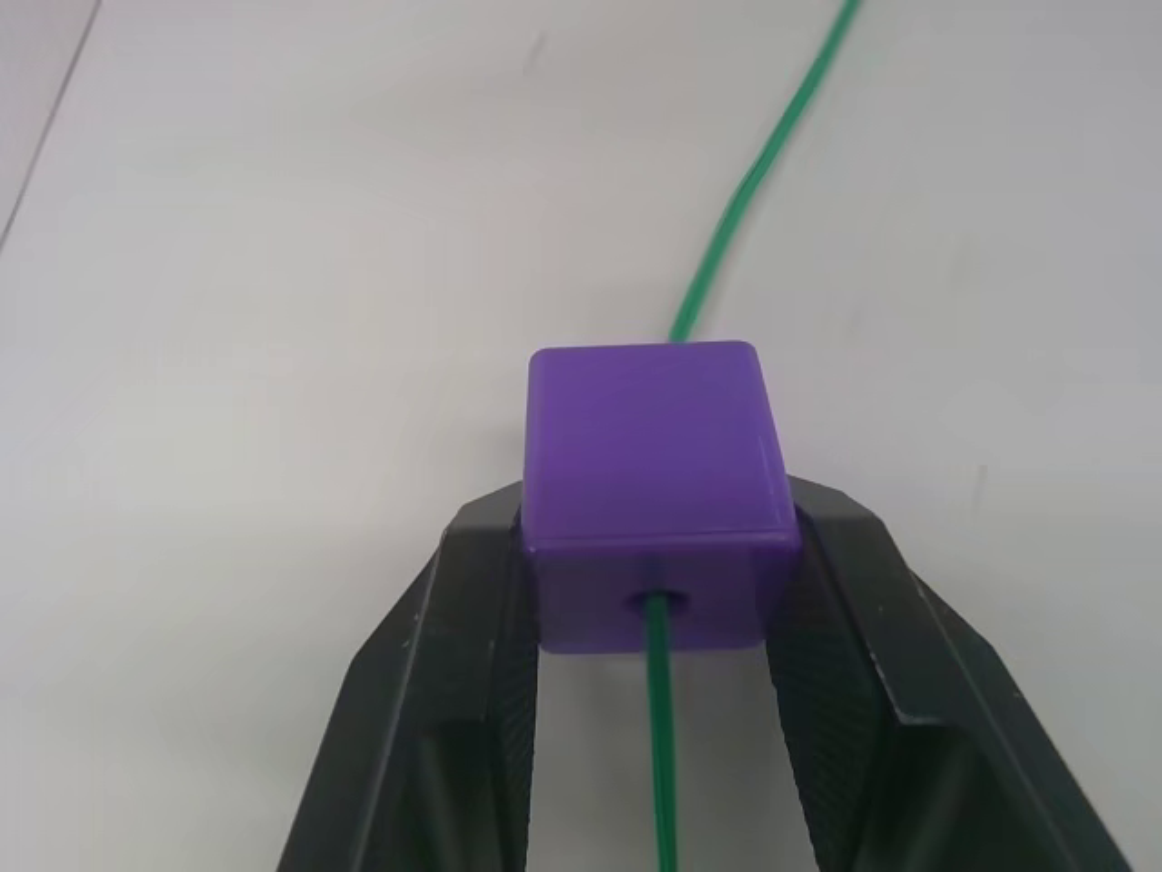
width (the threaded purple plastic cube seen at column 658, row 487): 2.8 cm
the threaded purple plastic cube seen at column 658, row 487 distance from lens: 7.7 cm
